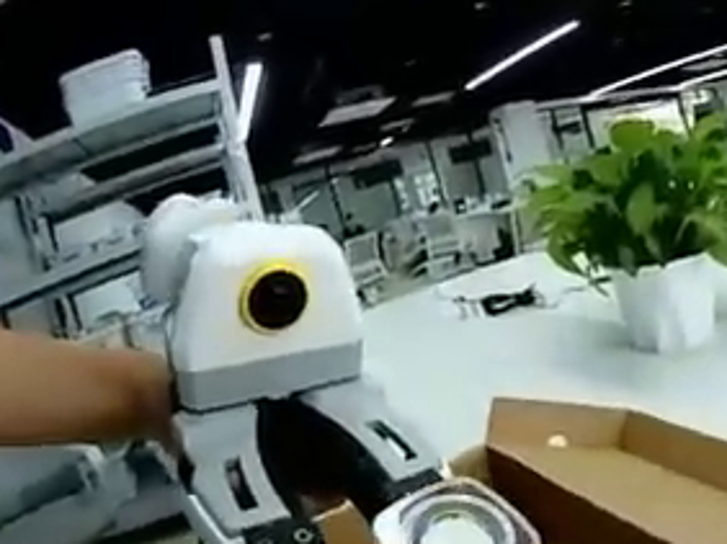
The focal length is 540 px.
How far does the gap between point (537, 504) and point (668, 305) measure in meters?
0.441

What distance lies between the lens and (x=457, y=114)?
6.314 meters

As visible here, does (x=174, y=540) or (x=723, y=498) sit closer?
(x=723, y=498)

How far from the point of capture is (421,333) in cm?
125.4

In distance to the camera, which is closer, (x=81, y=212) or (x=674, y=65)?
(x=81, y=212)

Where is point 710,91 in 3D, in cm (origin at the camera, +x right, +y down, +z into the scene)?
(397.3, -226.5, 523.7)

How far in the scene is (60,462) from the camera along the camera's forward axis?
1.751m

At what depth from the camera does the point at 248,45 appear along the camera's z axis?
407.5cm

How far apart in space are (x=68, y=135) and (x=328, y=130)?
4443mm

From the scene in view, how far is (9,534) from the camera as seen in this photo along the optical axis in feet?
4.832

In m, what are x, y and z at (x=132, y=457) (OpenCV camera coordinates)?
(-1.192, 0.890, 2.453)

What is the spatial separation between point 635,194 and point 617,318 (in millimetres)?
368

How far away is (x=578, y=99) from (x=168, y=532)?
19.987ft

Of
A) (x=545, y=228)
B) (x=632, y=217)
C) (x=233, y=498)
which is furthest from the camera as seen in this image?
(x=545, y=228)

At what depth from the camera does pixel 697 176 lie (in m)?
0.606

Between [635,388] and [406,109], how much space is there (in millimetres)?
5920

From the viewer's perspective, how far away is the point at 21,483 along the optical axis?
1.623 metres

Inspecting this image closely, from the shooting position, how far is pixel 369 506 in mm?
182

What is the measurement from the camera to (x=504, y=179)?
6161mm

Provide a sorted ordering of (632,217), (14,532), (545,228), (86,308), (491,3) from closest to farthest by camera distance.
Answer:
(632,217) < (545,228) < (14,532) < (86,308) < (491,3)

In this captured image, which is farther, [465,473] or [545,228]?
[545,228]

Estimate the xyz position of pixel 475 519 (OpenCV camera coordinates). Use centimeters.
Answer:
(2.1, 4.9, 9.9)

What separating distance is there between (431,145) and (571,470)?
622.1 cm
